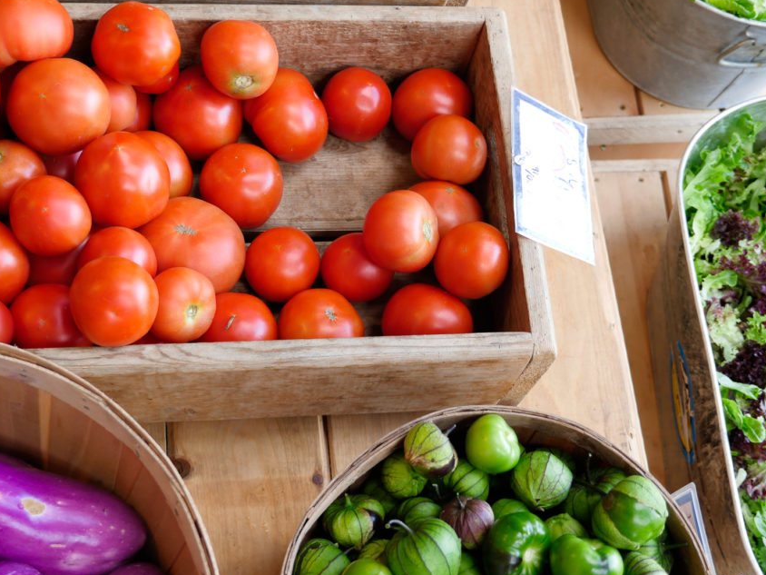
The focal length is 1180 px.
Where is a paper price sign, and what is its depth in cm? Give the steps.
Location: (550, 179)
Endpoints: (530, 97), (570, 254)
Span in pixels = sqrt((570 - 530)^2 + (254 - 97)^2) = 162 px
Actual span ≈ 12.6 cm
Distance = focal length * actual span / span in pixels = 1180 * 12.6 / 162 = 91.8 cm
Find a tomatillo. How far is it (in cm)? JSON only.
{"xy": [515, 551], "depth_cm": 73.7}
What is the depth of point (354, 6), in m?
0.965
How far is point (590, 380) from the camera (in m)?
0.992
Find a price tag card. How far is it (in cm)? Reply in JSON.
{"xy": [696, 522], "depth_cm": 83.7}
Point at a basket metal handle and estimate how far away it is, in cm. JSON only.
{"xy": [758, 61], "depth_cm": 115.9}
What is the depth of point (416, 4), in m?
0.995
